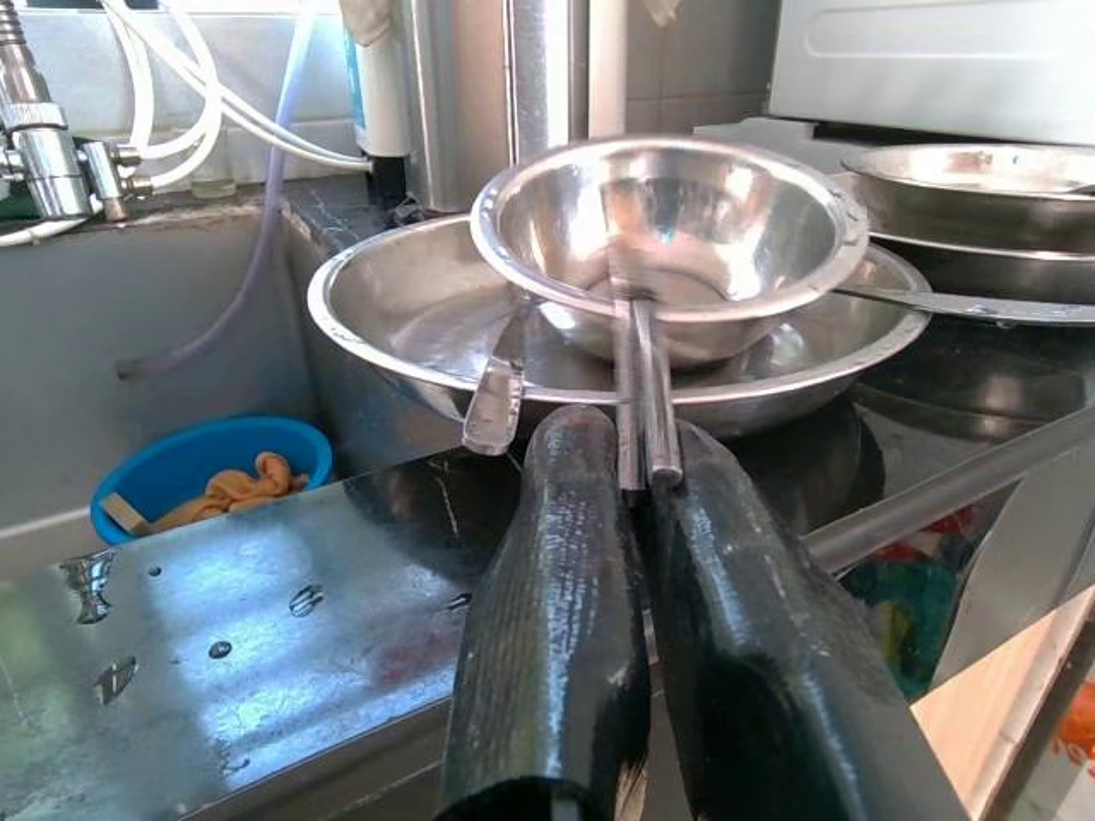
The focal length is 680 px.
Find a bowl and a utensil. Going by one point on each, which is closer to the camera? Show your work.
Bowl: pixel (739, 235), depth ≈ 22.1 cm
Utensil: pixel (1010, 197), depth ≈ 24.6 cm
Compare the depths: 22.1 < 24.6
Closer: bowl
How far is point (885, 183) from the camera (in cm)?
27.6
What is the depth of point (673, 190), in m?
0.227
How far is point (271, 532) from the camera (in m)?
0.157
